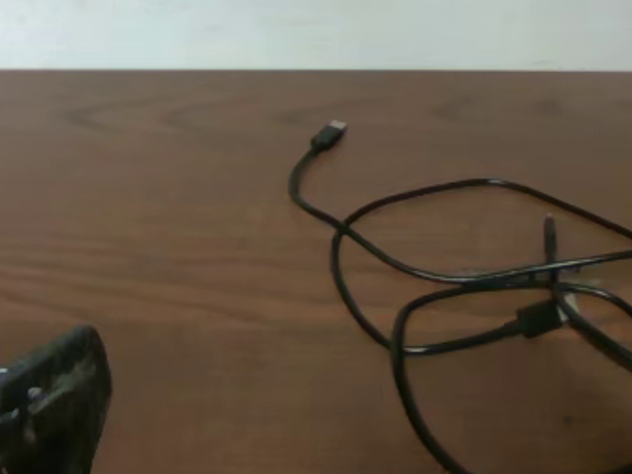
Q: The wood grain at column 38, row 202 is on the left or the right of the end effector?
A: Left.
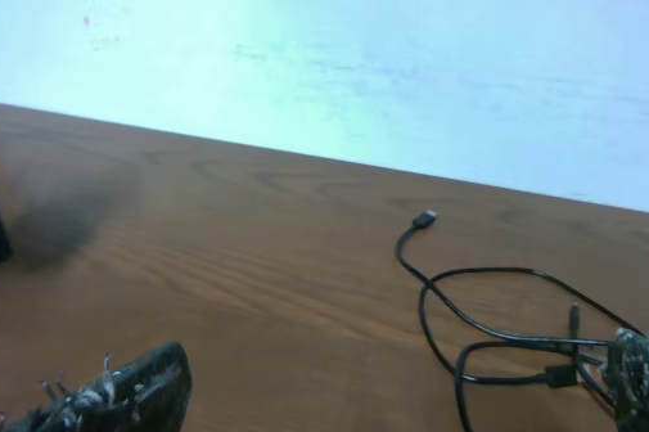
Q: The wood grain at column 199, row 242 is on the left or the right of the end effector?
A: Left.
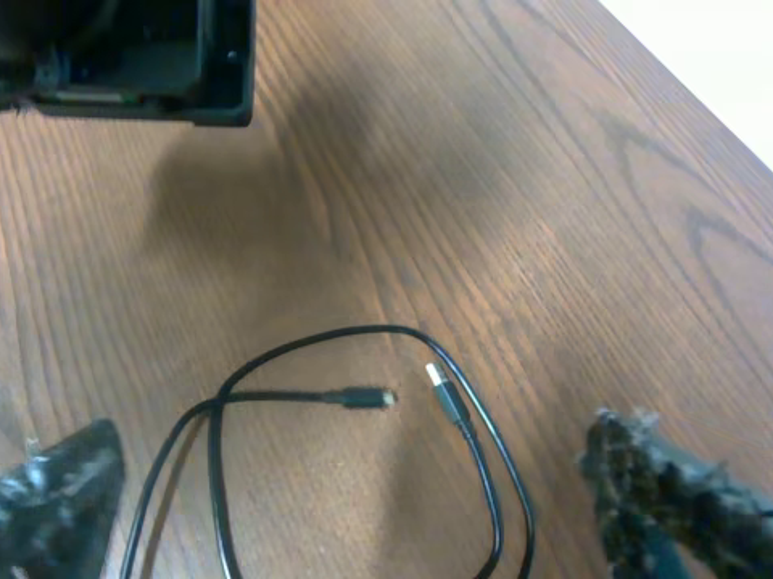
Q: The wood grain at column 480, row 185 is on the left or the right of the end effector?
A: Right.
